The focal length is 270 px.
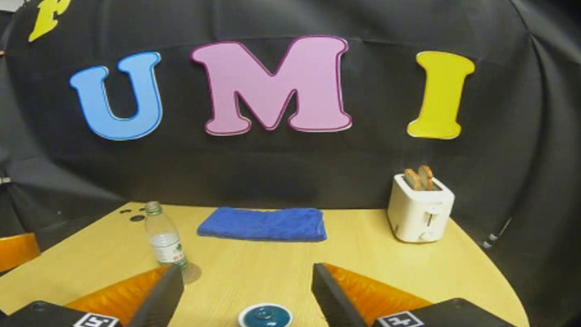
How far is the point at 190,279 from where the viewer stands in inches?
19.55

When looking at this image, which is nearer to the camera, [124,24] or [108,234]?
[124,24]

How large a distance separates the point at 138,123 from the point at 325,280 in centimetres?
74.7

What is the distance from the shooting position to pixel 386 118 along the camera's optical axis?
656mm

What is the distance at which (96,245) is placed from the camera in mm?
607

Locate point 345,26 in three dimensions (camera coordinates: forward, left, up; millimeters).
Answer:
(580, -155, 395)

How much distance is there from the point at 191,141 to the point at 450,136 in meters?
0.745

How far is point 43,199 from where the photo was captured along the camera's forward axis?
2.218ft

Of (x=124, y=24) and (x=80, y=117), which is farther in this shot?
(x=80, y=117)

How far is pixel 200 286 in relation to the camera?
47.6cm

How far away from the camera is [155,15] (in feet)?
1.871

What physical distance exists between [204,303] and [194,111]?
0.547m

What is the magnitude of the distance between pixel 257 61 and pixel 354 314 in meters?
0.652

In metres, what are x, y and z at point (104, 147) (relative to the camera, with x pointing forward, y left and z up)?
(0.710, 0.612, 0.067)

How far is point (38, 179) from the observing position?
66.6 centimetres

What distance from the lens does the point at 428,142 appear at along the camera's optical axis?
2.192 ft

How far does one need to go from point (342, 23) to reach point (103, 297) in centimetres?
72.5

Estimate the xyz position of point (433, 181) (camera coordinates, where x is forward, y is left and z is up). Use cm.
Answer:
(65.3, -40.4, -5.1)

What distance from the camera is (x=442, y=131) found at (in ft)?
2.114

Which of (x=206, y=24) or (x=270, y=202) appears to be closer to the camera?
(x=206, y=24)

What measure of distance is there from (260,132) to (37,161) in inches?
35.83
